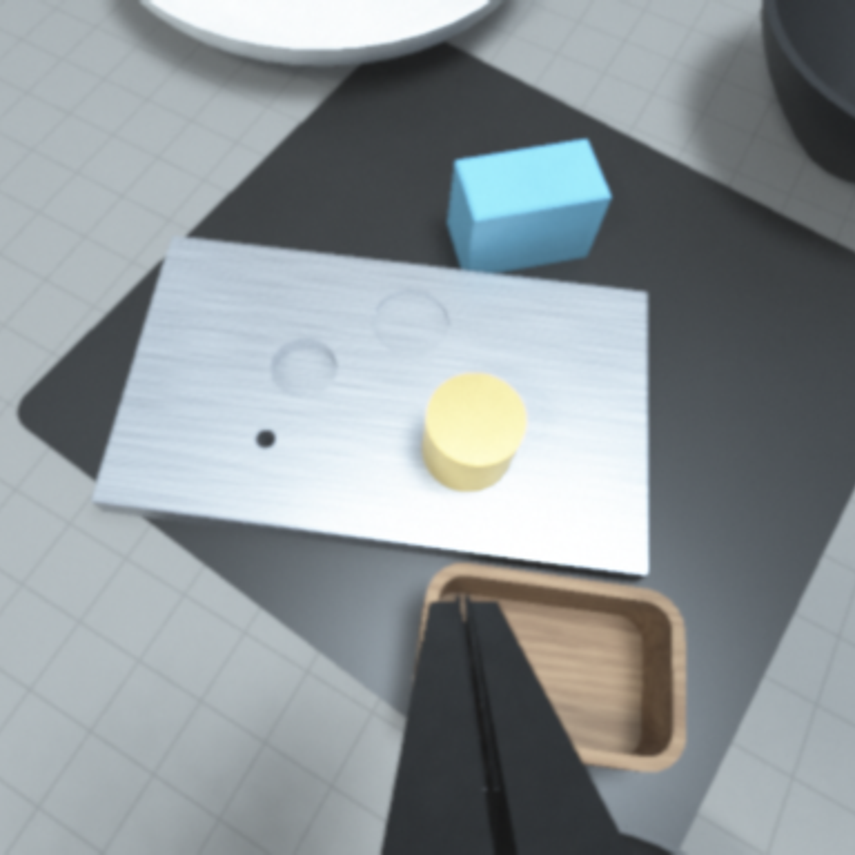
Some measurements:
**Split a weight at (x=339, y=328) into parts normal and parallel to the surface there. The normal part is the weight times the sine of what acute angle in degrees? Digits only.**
90

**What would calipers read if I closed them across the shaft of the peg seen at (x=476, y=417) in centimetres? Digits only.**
3.3

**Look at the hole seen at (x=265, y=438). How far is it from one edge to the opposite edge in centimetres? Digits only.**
0.8

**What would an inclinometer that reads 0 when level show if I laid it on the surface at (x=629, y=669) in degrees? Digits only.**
1

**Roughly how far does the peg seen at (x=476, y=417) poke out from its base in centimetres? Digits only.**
2.9

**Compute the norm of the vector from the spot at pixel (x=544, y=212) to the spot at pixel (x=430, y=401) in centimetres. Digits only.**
9.4

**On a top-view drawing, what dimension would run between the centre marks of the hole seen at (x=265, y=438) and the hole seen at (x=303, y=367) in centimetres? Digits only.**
3.2

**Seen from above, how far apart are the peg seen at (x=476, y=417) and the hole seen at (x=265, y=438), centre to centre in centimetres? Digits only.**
7.3

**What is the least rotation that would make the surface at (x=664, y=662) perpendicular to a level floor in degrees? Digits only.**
2

